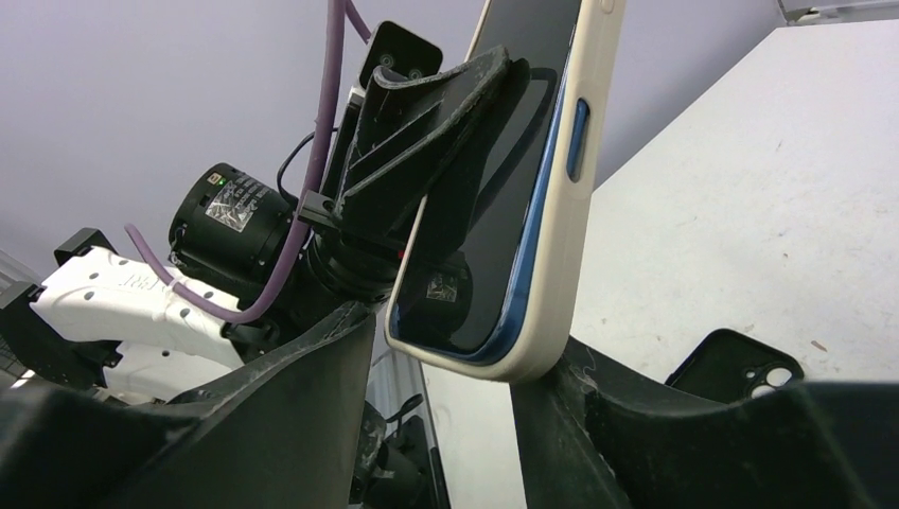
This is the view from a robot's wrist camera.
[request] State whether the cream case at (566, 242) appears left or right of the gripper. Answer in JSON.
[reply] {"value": "right"}
